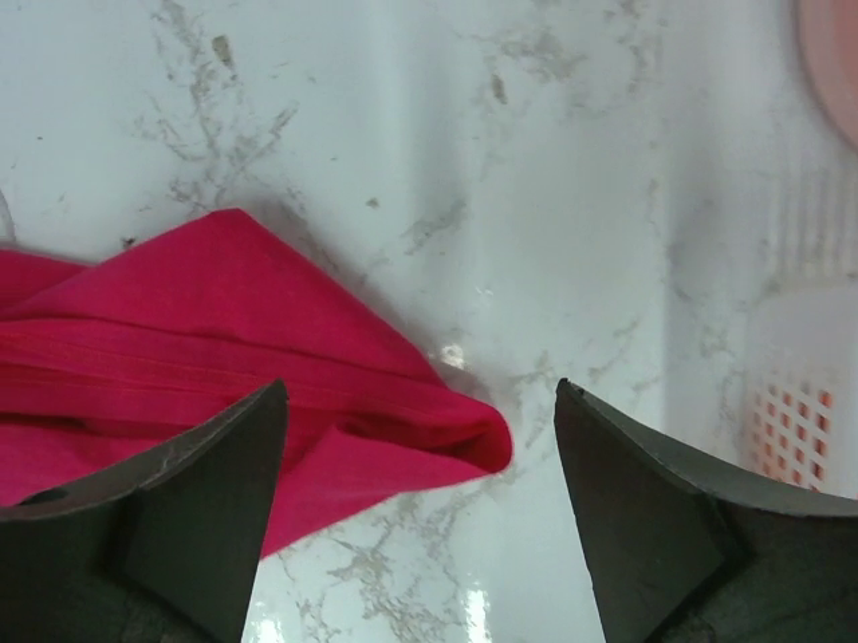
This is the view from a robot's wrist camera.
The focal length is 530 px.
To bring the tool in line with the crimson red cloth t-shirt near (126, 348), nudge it left.
